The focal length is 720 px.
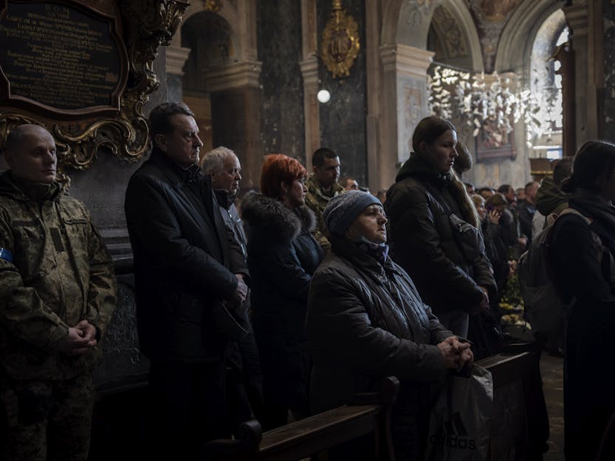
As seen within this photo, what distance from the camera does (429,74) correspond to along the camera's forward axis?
55.9ft

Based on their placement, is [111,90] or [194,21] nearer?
[111,90]

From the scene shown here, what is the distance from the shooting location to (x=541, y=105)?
19.8 m

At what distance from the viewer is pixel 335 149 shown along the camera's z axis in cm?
1342

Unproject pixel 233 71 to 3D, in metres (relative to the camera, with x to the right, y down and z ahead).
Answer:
(-1.44, -3.10, 13.96)

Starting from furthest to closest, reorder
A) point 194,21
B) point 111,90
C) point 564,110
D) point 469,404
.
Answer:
point 194,21, point 564,110, point 111,90, point 469,404

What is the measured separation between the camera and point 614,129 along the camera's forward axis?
10022 millimetres

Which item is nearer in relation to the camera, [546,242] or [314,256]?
[546,242]

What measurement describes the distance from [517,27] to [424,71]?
21.1 feet

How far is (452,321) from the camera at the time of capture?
3.70 m

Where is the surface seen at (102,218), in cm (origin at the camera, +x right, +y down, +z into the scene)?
(-109, -6, 383)

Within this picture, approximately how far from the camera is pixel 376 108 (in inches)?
504

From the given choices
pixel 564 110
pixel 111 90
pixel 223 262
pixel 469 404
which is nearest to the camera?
pixel 469 404

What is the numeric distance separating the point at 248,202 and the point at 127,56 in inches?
40.5

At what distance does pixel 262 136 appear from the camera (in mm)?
14183

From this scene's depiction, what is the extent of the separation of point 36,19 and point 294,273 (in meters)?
1.79

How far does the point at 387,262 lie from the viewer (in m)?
2.86

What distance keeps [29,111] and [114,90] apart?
1.61ft

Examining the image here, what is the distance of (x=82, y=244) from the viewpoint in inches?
115

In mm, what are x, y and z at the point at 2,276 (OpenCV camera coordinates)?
(-1113, 170, 2611)

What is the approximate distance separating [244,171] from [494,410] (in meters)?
11.6

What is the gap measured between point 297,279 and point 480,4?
15.8 m

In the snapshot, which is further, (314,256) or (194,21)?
(194,21)
